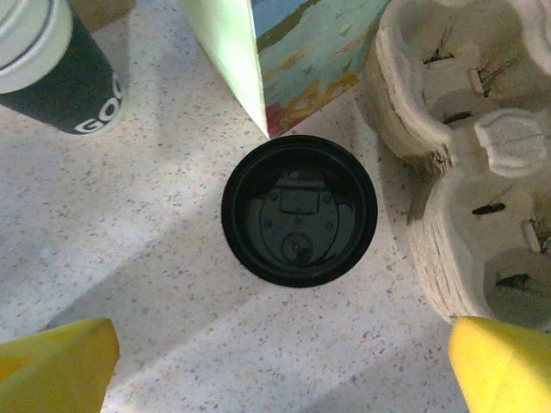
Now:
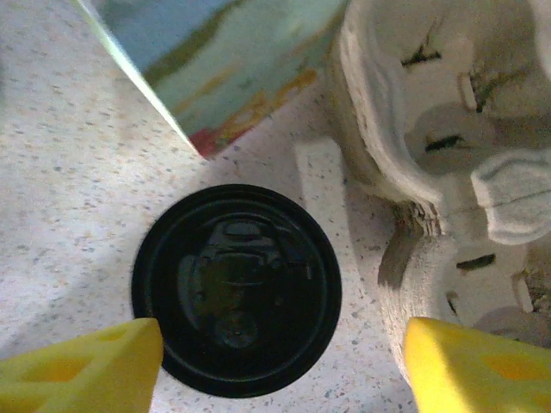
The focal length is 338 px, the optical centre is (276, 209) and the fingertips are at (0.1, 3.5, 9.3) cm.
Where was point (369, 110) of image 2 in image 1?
[396, 79]
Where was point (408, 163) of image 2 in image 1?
[425, 114]
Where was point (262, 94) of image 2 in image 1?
[317, 85]
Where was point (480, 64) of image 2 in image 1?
[485, 61]
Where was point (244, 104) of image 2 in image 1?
[304, 91]
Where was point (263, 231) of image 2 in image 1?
[316, 176]
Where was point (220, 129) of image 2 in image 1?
[285, 111]
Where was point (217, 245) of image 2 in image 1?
[281, 187]
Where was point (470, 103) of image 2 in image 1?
[478, 89]
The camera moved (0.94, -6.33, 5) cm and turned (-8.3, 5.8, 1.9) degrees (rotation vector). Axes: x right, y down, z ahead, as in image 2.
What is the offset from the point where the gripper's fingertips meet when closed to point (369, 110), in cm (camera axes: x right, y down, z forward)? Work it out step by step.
In image 1: (396, 79)
Lens distortion: small
With the camera's turn undone = (396, 79) rotated by (8.3, -5.8, -1.9) degrees = (360, 21)
Shift in y = 21 − 110 = -89 px
Pixels from centre = 21 − 209 = -188 px
Depth = (focal length × move down − pixels from centre × move ahead) / shift = (338 × (-6.33) − (-188) × 5) / (-89) = (-2139.54 − (-940)) / (-89) = -1199.54 / (-89) = 13.5 cm
Right of the camera = (x − centre x) × depth / focal length = (369 − 276) × 13.5 / 338 = 3.7 cm
Down from the camera = (y − centre y) × depth / focal length = (110 − 209) × 13.5 / 338 = -4.0 cm
From the fingertips = (right, down, depth) − fingertips = (3.7, -4.0, 13.5) − (0.1, 3.5, 9.3) = (3.6, -7.5, 4.2) cm
Between the fingers? no
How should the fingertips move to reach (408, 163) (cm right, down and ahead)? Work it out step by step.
In image 1: (425, 114)
Lens distortion: small
With the camera's turn undone = (425, 114) rotated by (8.3, -5.8, -1.9) degrees = (388, 59)
Shift in y = 59 − 163 = -104 px
Pixels from centre = 59 − 209 = -150 px
Depth = (focal length × move down − pixels from centre × move ahead) / shift = (338 × (-6.33) − (-150) × 5) / (-104) = (-2139.54 − (-750)) / (-104) = -1389.54 / (-104) = 13.4 cm
Right of the camera = (x − centre x) × depth / focal length = (408 − 276) × 13.4 / 338 = 5.2 cm
Down from the camera = (y − centre y) × depth / focal length = (163 − 209) × 13.4 / 338 = -1.8 cm
From the fingertips = (right, down, depth) − fingertips = (5.2, -1.8, 13.4) − (0.1, 3.5, 9.3) = (5.1, -5.3, 4.1) cm
Between the fingers? no
